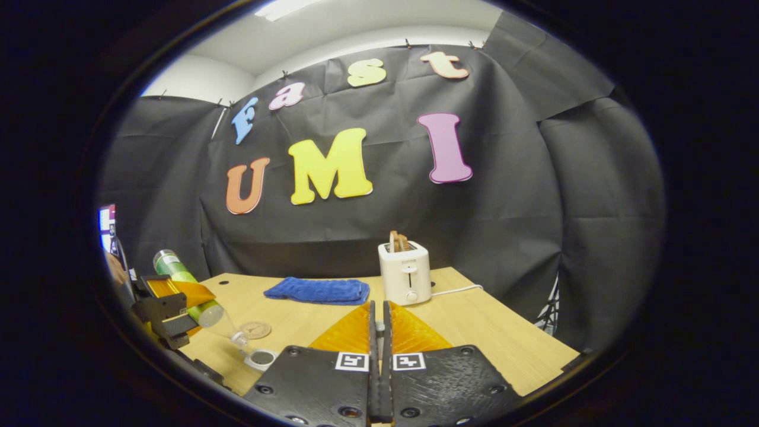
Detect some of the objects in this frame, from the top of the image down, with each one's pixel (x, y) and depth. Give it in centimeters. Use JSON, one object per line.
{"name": "yellow letter M", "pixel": [344, 158], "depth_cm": 69.0}
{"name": "purple letter I", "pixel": [449, 166], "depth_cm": 59.2}
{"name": "orange letter U", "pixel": [236, 205], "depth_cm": 73.6}
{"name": "white toaster", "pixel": [405, 274], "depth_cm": 43.5}
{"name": "blue towel", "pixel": [346, 292], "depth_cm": 52.9}
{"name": "round wooden coaster", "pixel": [254, 330], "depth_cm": 30.3}

